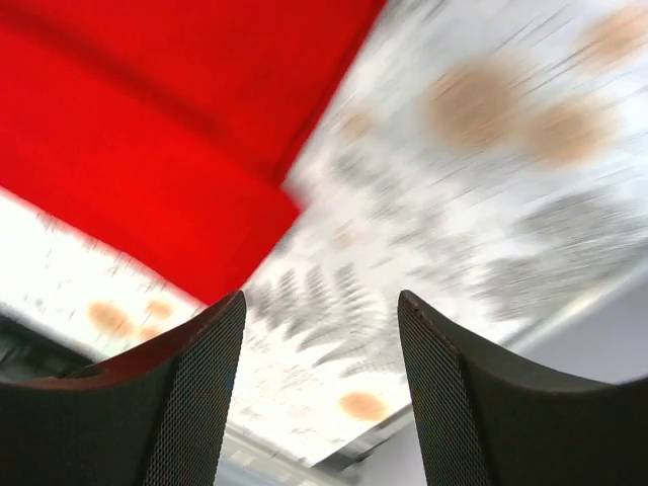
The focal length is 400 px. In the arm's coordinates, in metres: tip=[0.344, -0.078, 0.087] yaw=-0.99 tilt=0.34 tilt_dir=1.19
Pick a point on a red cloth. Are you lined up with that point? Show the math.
Red cloth: at (158, 118)
Going straight down, the gripper lands at: (351, 201)
Gap right in the picture: about -0.104 m
Gap up in the picture: about 0.038 m
Picture right, in the arm's axes = (cos(yaw), sin(yaw)) = (cos(-0.99), sin(-0.99)) = (0.549, -0.836)
Picture up, in the arm's axes = (-sin(yaw), cos(yaw)) = (0.836, 0.549)
Move = gap right * picture right + gap up * picture up = -0.104 * (0.549, -0.836) + 0.038 * (0.836, 0.549) = (-0.025, 0.108) m
Target = tip + move = (0.344, -0.078) + (-0.025, 0.108) = (0.319, 0.030) m
Distance to move = sqrt((-0.025)^2 + 0.108^2) = 0.111 m
Lined up (within 0.02 m)? 0.111 >= 0.02, so no
